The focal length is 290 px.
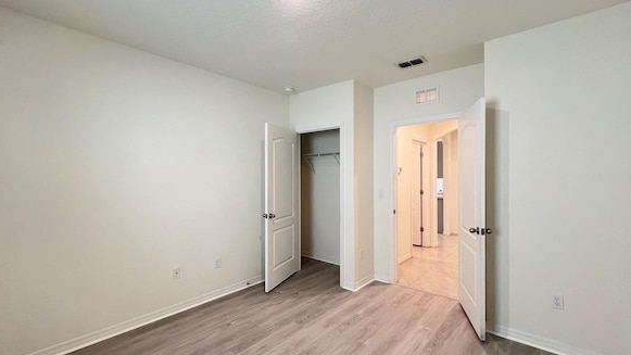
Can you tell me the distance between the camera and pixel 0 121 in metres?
2.08

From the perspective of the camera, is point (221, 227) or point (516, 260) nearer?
point (516, 260)

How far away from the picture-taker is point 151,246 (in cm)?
285

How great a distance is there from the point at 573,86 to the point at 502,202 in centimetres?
104

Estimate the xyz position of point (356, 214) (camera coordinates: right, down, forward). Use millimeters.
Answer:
(519, 465, 3627)

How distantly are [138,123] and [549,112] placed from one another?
3.61m

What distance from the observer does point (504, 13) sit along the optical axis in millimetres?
2149

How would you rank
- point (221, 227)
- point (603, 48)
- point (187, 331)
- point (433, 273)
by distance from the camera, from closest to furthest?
1. point (603, 48)
2. point (187, 331)
3. point (221, 227)
4. point (433, 273)

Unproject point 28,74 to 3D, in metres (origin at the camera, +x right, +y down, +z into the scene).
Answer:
(-2.16, -0.78, 2.18)

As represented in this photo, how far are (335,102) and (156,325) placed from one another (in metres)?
3.14

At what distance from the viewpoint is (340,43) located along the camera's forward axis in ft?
8.64

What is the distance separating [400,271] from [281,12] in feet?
12.0

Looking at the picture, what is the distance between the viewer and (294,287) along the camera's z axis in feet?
12.1

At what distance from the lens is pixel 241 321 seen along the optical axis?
282 centimetres

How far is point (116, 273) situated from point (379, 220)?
298cm

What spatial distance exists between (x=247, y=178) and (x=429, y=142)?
3698mm

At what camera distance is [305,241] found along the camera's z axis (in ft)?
17.0

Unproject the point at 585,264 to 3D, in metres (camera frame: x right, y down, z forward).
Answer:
(2.06, 0.66, 2.18)

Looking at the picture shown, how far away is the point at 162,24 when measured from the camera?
7.54ft

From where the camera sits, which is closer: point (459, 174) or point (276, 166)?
point (459, 174)

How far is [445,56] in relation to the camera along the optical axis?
9.57 ft

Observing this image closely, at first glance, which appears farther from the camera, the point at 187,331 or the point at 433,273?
the point at 433,273

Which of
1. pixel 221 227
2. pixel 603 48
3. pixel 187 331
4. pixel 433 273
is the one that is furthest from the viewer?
pixel 433 273
